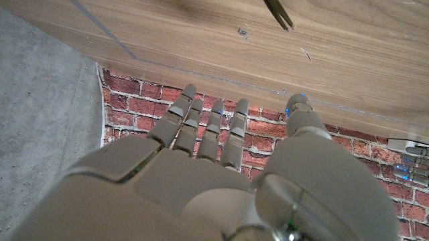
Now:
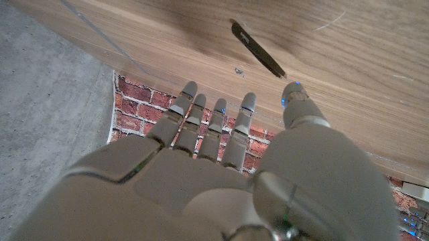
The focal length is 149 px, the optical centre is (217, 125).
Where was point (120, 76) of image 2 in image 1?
[105, 69]
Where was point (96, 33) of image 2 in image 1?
[78, 10]
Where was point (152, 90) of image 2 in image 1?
[140, 81]
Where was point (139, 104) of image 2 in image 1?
[128, 97]
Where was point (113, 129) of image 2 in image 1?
[106, 126]
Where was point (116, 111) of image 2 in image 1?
[106, 106]
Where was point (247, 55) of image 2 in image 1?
[253, 7]
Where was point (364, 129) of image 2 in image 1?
[362, 82]
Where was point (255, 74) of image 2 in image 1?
[259, 33]
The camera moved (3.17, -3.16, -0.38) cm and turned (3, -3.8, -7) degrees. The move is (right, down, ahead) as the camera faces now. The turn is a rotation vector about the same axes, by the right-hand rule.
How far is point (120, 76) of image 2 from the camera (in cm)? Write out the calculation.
Same point in image 1: (105, 69)
Lens distortion: small, but non-square pixels can throw off triangulation
Estimated depth ≈ 64.7 cm
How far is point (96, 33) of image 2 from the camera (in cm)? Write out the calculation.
Same point in image 1: (78, 10)
Lens distortion: small, but non-square pixels can throw off triangulation
Estimated depth ≈ 27.7 cm
